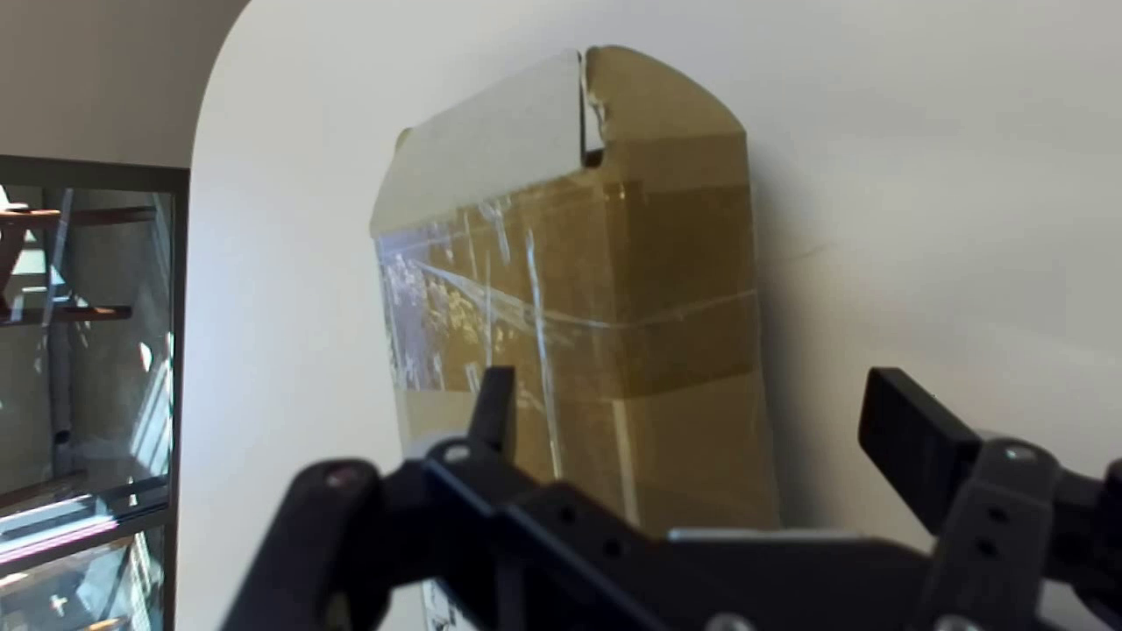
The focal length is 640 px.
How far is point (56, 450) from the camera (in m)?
3.272
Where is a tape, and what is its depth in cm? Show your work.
Location: (527, 263)
Opposite edges: (556, 180), (586, 400)
Size in the image = sqrt((586 - 556)^2 + (400 - 180)^2) = 222 px
Real size ≈ 5.9 cm
Distance = focal length * real size / size in the image = 640 * 5.9 / 222 = 17.0 cm
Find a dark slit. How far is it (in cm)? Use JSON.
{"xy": [594, 158], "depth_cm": 17.1}
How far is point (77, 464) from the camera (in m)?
3.306
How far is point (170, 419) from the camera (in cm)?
261.1
